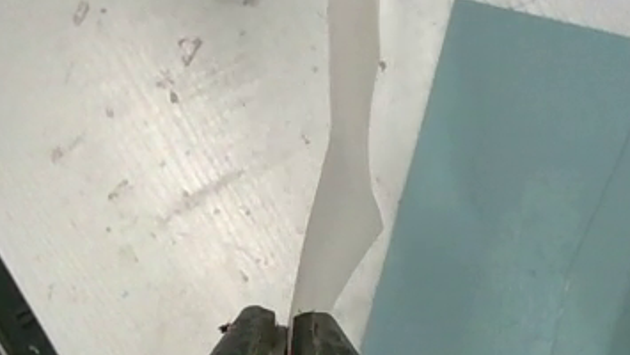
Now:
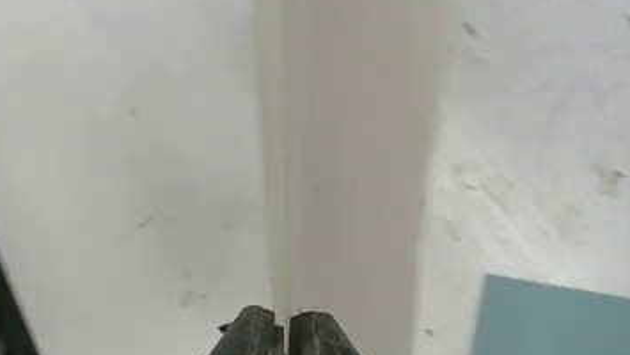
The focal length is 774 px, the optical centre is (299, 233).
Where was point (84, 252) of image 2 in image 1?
out of view
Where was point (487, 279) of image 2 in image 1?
[456, 4]
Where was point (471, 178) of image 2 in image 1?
out of view
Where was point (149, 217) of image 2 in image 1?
out of view
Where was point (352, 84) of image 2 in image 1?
out of view
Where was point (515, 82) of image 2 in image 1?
out of view
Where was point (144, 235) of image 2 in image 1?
out of view
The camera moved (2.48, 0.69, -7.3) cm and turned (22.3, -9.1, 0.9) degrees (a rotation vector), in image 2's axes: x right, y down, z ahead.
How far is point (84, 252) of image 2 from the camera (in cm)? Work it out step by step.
In image 1: out of view, so can't triangulate
Estimated depth ≈ 52.2 cm
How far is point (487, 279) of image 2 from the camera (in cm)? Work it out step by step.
In image 1: (456, 4)
Lens distortion: small
Without the rotation = (456, 4) rotated by (-22.3, 9.1, -0.9) degrees = (581, 306)
Disparity in x = 581 - 487 = 94 px
Pixels from centre = 581 - 299 = 282 px
Depth = (focal length × move right - pixels from centre × move ahead) / disparity = (774 × 2.48 - 282 × (-7.3)) / 94 = (1919.52 - (-2058.6)) / 94 = 3978.12 / 94 = 42.3 cm
